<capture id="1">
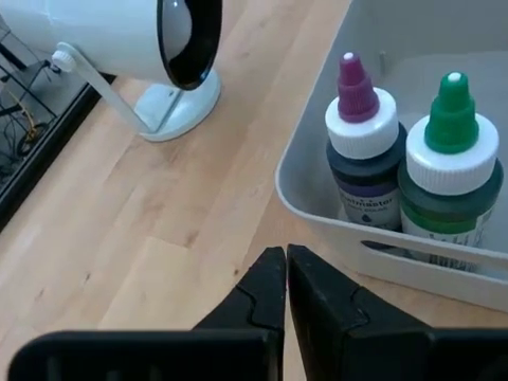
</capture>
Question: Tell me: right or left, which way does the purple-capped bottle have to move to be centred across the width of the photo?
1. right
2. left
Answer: 2.

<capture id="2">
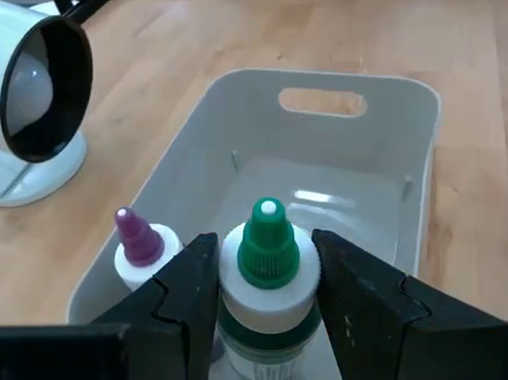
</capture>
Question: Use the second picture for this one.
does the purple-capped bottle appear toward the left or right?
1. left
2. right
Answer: 1.

